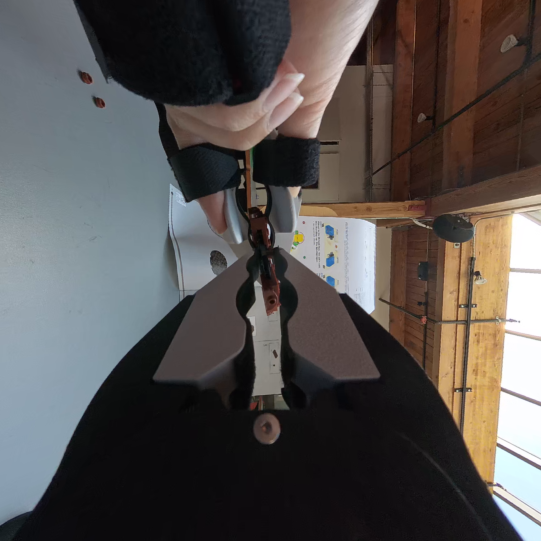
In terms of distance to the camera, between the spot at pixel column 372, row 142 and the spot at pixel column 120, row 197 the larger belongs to the spot at pixel column 372, row 142.
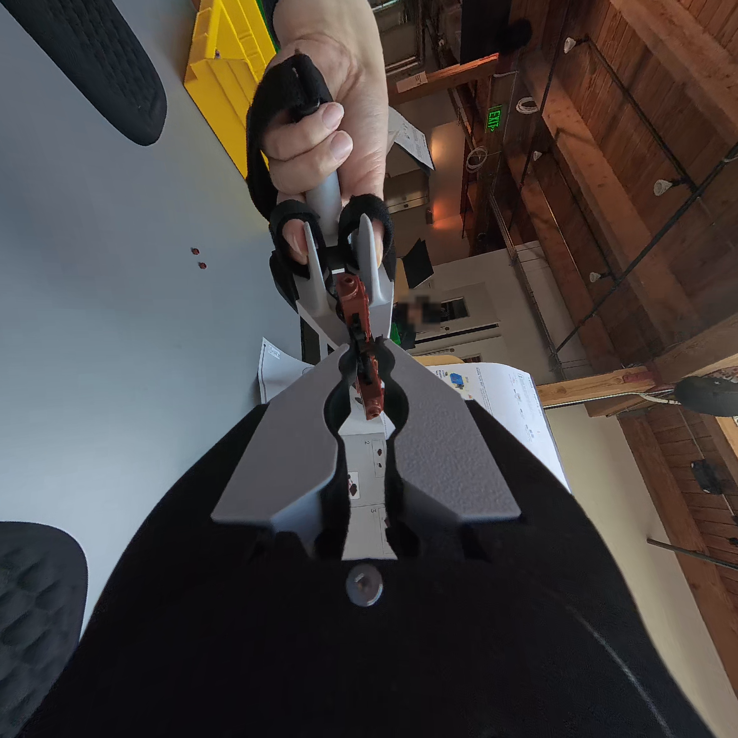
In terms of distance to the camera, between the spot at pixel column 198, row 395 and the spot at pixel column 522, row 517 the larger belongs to the spot at pixel column 198, row 395.
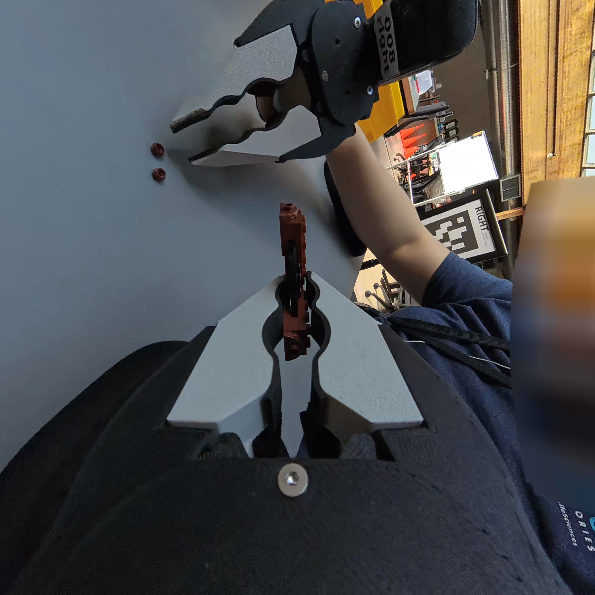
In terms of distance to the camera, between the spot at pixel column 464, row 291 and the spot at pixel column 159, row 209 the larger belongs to the spot at pixel column 464, row 291.
